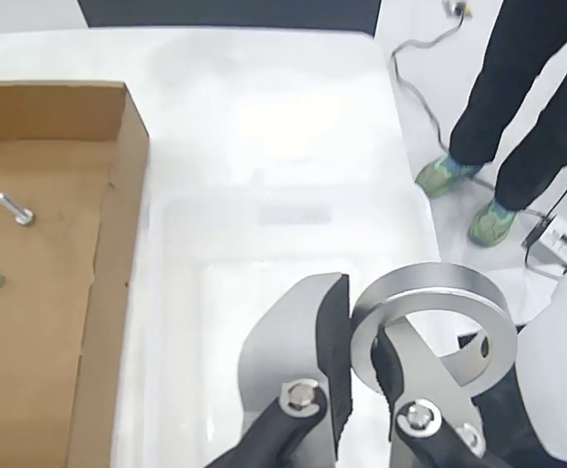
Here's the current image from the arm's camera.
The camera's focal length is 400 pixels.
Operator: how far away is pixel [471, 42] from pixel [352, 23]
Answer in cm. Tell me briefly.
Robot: Taking depth into account, pixel [352, 23] and pixel [471, 42] are 88.6cm apart.
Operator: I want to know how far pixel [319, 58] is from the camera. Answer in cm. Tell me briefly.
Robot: Pixel [319, 58] sits 52.2cm from the camera.
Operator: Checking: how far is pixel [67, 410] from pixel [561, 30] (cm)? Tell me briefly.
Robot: As the crow flies, pixel [67, 410] to pixel [561, 30] is 103.8cm.
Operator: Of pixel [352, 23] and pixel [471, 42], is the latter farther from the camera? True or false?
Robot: true
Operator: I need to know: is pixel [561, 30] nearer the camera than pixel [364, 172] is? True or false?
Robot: false
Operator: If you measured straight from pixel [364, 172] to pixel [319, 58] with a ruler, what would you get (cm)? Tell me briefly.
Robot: The straight-line distance between pixel [364, 172] and pixel [319, 58] is 17.1cm.
